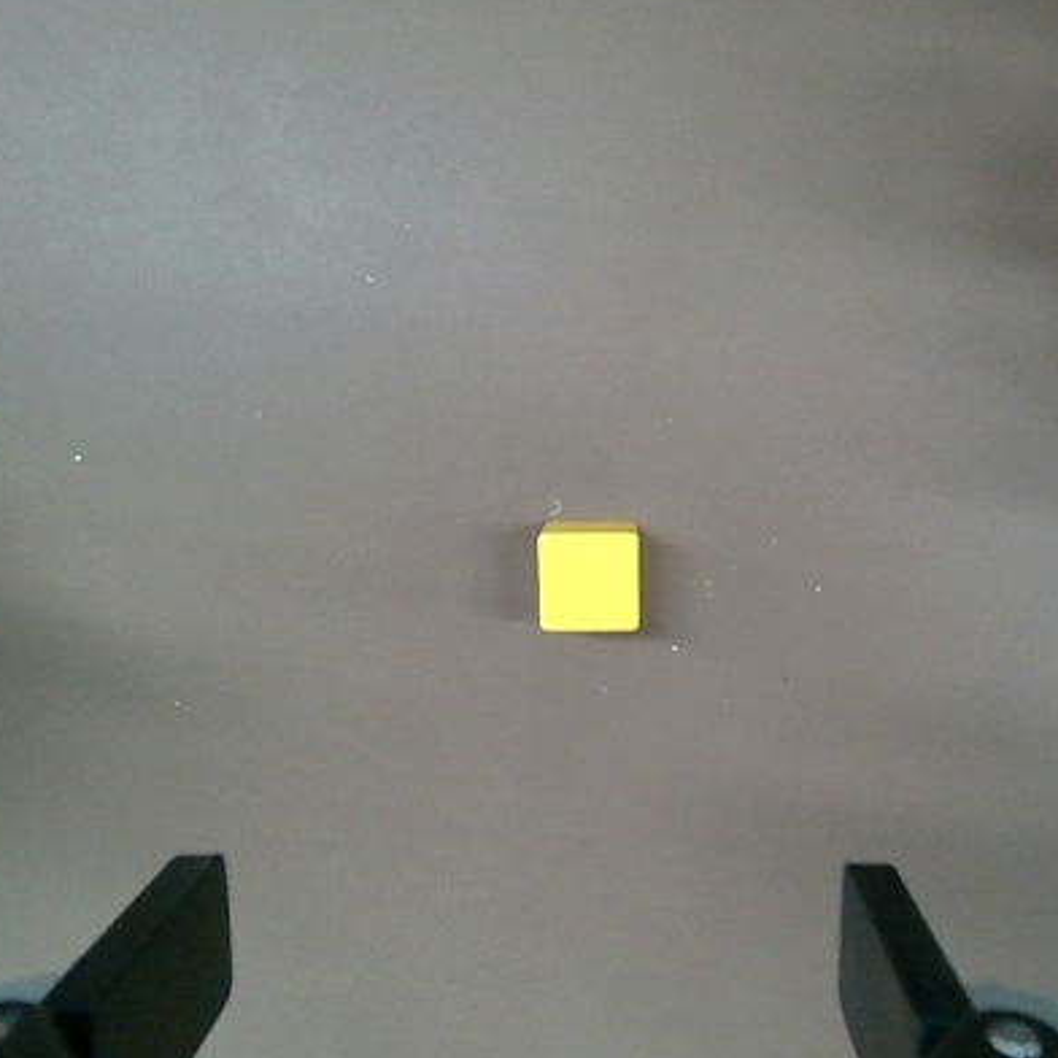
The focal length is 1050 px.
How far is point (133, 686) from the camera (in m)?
0.583
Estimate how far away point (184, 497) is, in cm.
57.1
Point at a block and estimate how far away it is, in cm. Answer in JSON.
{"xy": [589, 578], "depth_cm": 51.6}
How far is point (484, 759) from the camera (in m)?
0.580
